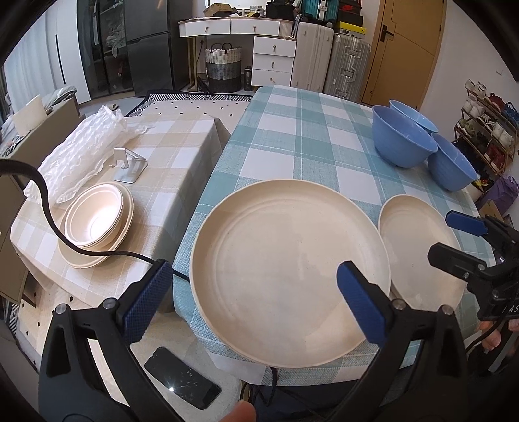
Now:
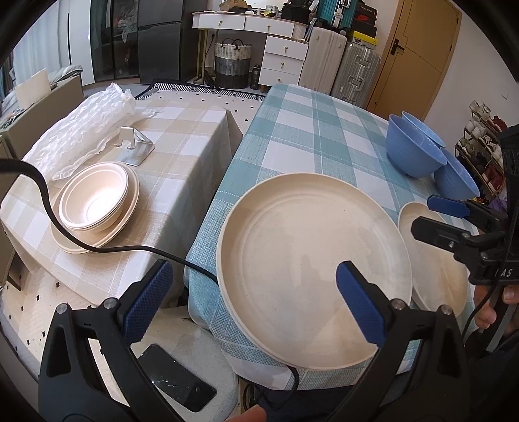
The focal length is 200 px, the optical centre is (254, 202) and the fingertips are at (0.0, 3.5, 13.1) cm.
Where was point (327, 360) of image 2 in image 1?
[298, 358]
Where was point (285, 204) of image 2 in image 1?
[259, 212]
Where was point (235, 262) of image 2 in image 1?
[208, 269]
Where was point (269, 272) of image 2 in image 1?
[241, 277]
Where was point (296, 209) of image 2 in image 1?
[270, 215]
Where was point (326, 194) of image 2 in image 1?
[301, 198]
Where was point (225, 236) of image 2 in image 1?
[197, 246]
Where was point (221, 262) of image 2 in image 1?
[192, 270]
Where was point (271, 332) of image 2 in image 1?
[242, 332]
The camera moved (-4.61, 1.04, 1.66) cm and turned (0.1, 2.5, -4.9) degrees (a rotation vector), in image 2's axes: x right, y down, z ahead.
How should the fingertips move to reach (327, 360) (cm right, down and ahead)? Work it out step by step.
Match in image 1: (298, 358)
Lens distortion: too large to triangulate
Depth by eye ≈ 13.1 cm
Right of the camera ≈ 6.7 cm
Down from the camera ≈ 14.4 cm
Offset = (right, down, depth) - fingertips = (6.7, 14.4, 13.1) - (0.0, 3.5, 13.1) = (6.7, 10.9, 0.0) cm
Between the fingers? no
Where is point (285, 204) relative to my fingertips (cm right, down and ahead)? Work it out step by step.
Match in image 1: (259, 212)
Lens distortion: small
Corrected for the turn = (259, 212) rotated by (-0.1, -2.5, 4.9) degrees = (249, 212)
Disparity in x = 249 - 285 = -36 px
Pixels from centre = 249 - 254 = -5 px
Depth = (focal length × move right - pixels from centre × move ahead) / disparity = (200 × (-4.61) - (-5) × 1.66) / (-36) = (-922 - (-8.3)) / (-36) = -913.7 / (-36) = 25.4 cm
Right of the camera = (x - centre x) × depth / focal length = (285 - 254) × 25.4 / 200 = 3.9 cm
Down from the camera = (y - centre y) × depth / focal length = (204 - 202) × 25.4 / 200 = 0.3 cm
Offset = (right, down, depth) - fingertips = (3.9, 0.3, 25.4) - (0.0, 3.5, 13.1) = (3.9, -3.2, 12.3) cm
Between the fingers? no
